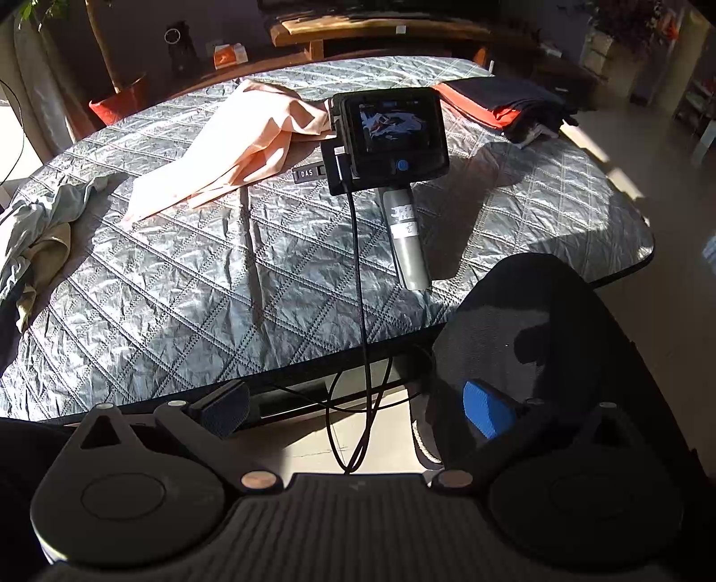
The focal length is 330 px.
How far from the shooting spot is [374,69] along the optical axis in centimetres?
59.8

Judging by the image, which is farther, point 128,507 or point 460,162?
point 460,162

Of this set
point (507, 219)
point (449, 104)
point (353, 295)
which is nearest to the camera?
point (353, 295)

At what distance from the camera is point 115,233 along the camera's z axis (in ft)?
1.211

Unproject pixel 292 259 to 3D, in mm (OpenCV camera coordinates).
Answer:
(-68, -48, 347)

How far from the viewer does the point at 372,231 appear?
36.6cm

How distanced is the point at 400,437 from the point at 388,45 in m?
1.309

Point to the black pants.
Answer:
[537, 340]

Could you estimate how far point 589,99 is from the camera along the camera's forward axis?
4.458 feet

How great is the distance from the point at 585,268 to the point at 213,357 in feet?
1.448

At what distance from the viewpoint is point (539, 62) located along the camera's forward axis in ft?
3.836

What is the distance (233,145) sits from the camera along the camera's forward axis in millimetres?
380

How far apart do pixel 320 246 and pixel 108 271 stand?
28.0 centimetres

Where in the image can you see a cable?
[362, 314]

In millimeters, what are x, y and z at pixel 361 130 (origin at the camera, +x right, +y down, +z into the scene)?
(4, -144, 249)

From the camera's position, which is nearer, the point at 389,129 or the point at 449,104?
the point at 389,129

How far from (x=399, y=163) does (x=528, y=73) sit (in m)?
1.580

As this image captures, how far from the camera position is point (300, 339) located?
0.999 ft

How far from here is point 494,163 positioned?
1.437 ft
